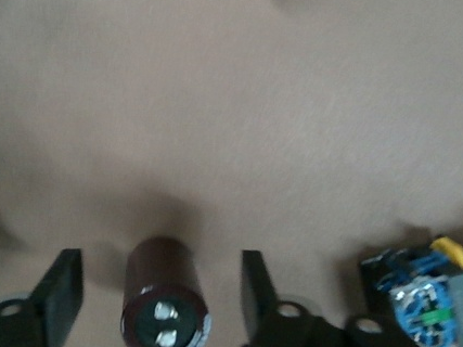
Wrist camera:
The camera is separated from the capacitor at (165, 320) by 5.4 in.
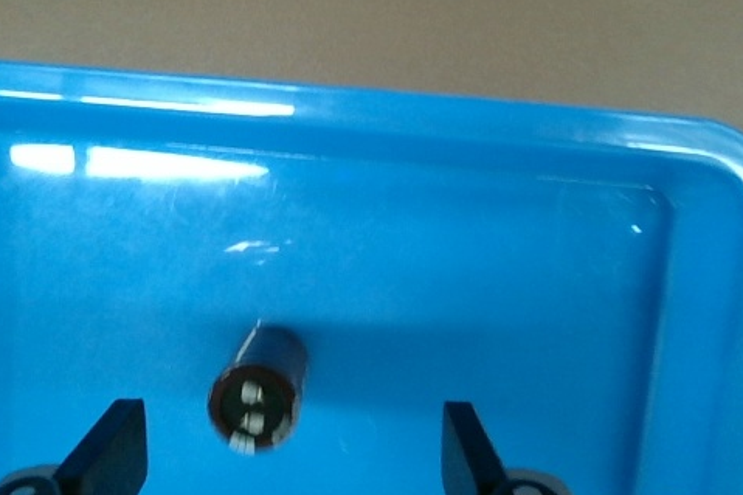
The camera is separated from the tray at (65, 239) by 9.4 in.
